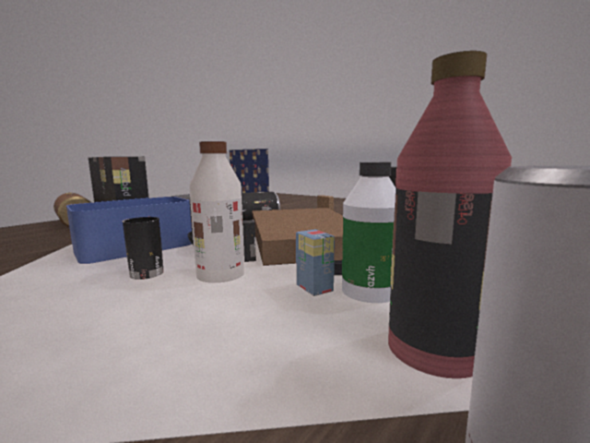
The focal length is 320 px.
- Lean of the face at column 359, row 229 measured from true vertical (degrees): 0
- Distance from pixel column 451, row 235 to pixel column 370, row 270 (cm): 12.4
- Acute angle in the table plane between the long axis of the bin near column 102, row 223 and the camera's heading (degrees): 51
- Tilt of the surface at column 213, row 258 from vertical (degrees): 0
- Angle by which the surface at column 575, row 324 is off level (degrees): 90
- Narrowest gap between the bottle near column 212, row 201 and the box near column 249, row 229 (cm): 1.8
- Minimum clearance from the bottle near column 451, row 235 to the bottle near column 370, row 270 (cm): 4.3
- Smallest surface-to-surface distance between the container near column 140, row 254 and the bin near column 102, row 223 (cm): 7.2
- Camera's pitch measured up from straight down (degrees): 79
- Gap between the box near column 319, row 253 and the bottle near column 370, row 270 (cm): 0.9
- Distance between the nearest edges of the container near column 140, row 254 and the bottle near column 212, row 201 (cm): 4.3
